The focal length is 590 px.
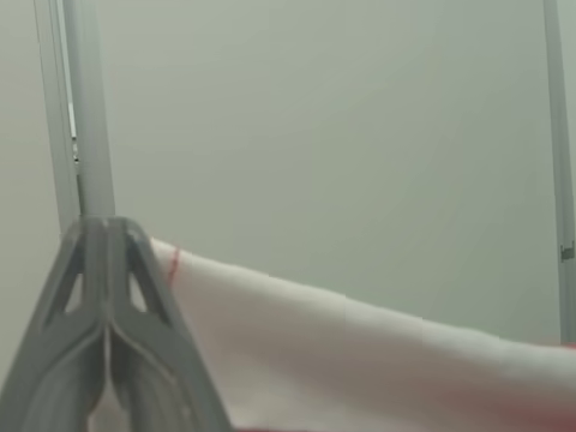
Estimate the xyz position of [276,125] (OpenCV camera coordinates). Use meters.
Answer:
(-0.017, -0.126, 0.849)

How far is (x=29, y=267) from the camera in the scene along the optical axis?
0.610m

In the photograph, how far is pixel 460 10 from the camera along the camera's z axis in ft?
3.646

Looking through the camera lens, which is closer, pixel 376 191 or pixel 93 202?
pixel 93 202

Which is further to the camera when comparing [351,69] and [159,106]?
[351,69]

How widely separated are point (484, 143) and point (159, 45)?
2.203ft

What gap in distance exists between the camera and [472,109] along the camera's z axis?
1.142m

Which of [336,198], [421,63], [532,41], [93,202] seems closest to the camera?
[93,202]

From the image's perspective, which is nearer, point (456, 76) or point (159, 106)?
point (159, 106)

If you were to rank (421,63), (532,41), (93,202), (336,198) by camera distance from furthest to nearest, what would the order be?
(532,41) → (421,63) → (336,198) → (93,202)

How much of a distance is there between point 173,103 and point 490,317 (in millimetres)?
744

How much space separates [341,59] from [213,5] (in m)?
0.237

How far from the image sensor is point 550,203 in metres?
1.322

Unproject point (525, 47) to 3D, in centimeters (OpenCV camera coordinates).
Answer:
(42.8, -31.7, 124.7)

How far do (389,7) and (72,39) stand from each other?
1.781ft

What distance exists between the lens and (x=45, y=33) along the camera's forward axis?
61.6 centimetres

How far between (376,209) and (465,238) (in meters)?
0.228

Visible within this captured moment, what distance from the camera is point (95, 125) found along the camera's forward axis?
0.666m

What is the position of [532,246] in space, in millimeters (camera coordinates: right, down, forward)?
(444, 56, 1283)

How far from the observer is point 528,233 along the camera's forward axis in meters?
1.276

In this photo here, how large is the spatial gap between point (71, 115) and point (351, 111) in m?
0.451

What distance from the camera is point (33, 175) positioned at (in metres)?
0.611

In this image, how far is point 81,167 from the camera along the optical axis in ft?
2.164
